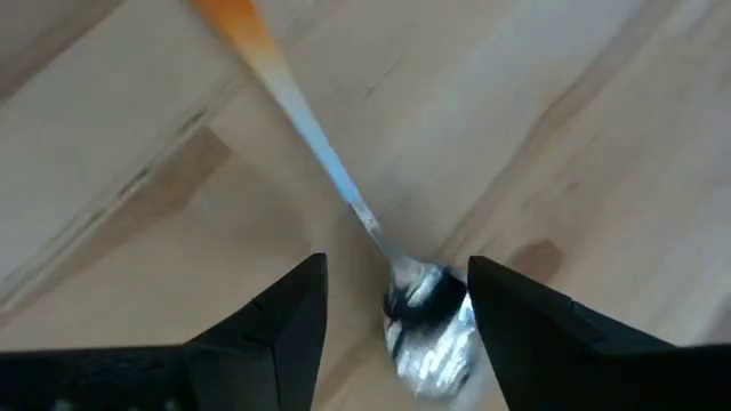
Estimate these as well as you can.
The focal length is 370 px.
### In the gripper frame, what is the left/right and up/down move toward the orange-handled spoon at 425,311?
Right by 0.6cm and down by 1.6cm

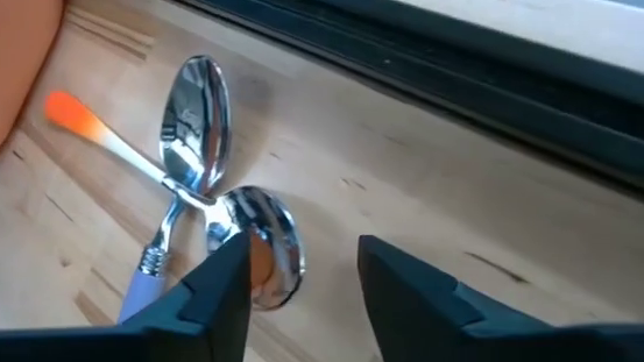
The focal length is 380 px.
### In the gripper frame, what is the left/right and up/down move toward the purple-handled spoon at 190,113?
Left by 4.3cm and up by 3.1cm

